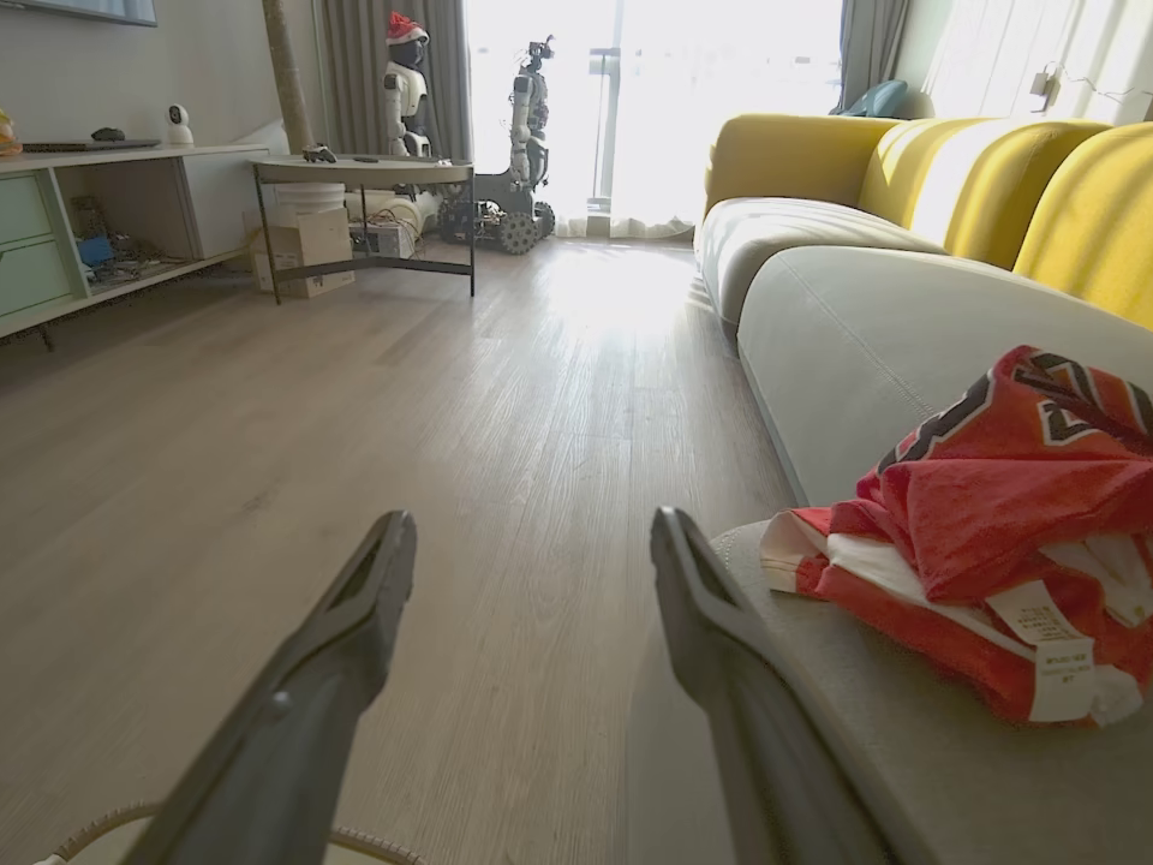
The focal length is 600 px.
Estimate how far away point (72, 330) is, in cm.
194.4
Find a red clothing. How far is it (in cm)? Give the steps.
Position in the image: (1061, 488)
Endpoints: (942, 665), (1108, 374)
Size in pixels = √((1108 − 942)² + (665 − 374)²) = 335 px
True size ≈ 14.2 cm
Depth = focal length × true size ÷ size in pixels = 600 × 14.2 ÷ 335 = 25.4 cm
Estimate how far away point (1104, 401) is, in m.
0.241
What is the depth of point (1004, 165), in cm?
149.5
